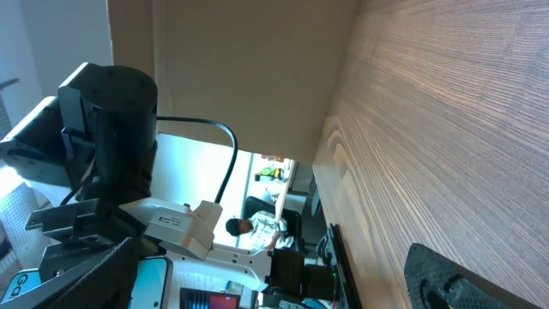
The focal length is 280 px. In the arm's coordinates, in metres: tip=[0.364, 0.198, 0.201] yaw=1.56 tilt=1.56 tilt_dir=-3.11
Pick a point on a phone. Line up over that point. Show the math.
Phone: at (153, 280)
Going straight down, the gripper lands: right of the picture
Gap right in the picture ≈ -0.131 m
Gap up in the picture ≈ 0.080 m
Picture right, in the arm's axes = (cos(yaw), sin(yaw)) = (cos(1.56), sin(1.56)) = (0.011, 1.000)
Picture up, in the arm's axes = (-sin(yaw), cos(yaw)) = (-1.000, 0.011)
Move = gap right × picture right + gap up × picture up = -0.131 × (0.011, 1.000) + 0.080 × (-1.000, 0.011) = (-0.081, -0.130) m
New position = tip + move = (0.364, 0.198) + (-0.081, -0.130) = (0.283, 0.068) m
Length of the move = √((-0.081)² + (-0.130)²) = 0.153 m
Lined up already (within 0.02 m)? 0.153 ≥ 0.02, so no
